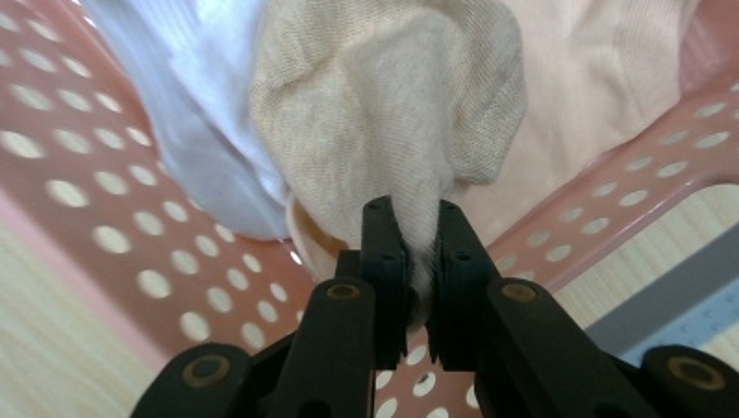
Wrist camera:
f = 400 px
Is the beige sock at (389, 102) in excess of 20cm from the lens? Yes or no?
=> No
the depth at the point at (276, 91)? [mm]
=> About 113mm
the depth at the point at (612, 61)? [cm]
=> About 15.0cm
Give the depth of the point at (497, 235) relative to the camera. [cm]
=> About 16.8cm
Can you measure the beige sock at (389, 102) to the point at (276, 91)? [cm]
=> About 3.8cm
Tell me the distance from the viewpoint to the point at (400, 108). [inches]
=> About 3.6in
